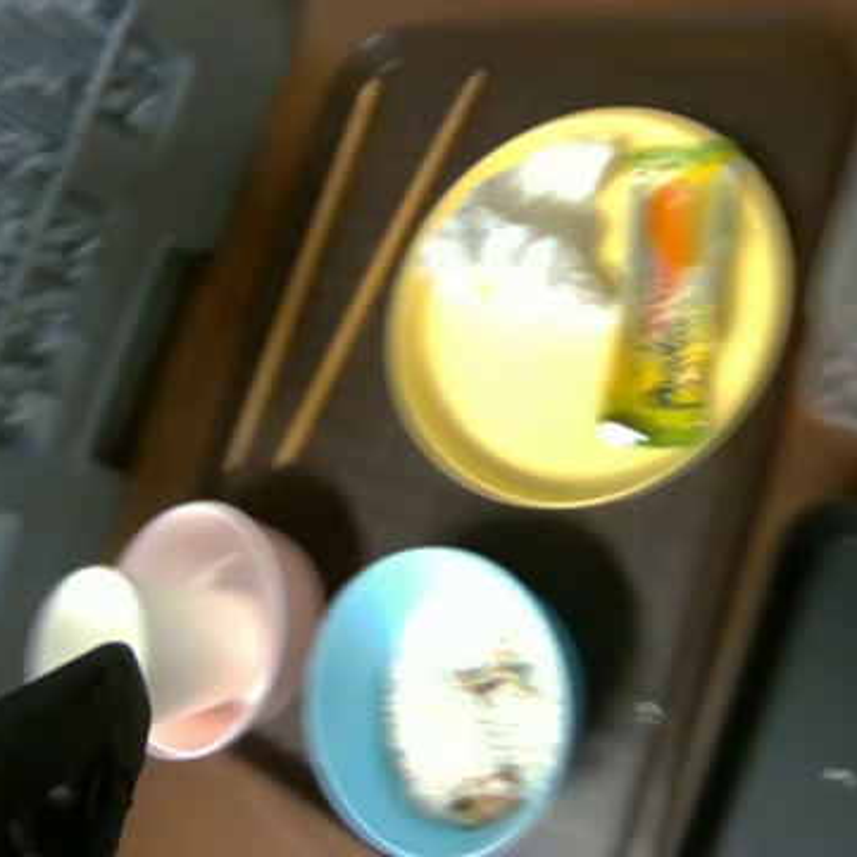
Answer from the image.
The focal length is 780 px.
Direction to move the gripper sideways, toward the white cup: left.
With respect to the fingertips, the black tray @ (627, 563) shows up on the right side of the frame.
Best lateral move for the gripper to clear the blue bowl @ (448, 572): right.
